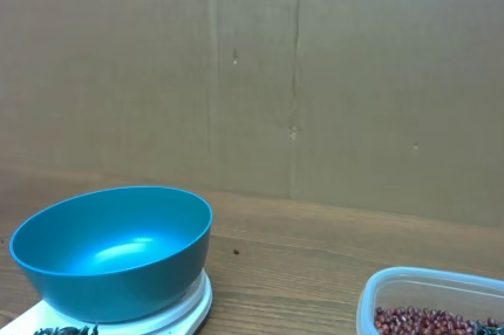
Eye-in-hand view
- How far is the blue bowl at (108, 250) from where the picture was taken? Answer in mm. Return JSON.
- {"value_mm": 398}
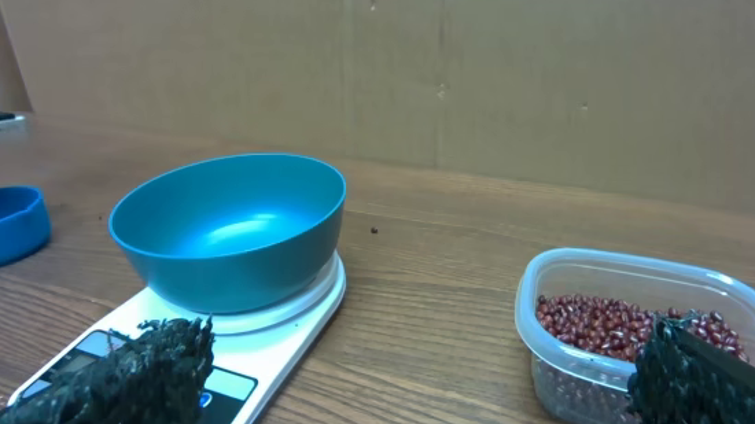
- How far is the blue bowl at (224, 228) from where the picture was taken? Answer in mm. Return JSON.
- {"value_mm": 398}
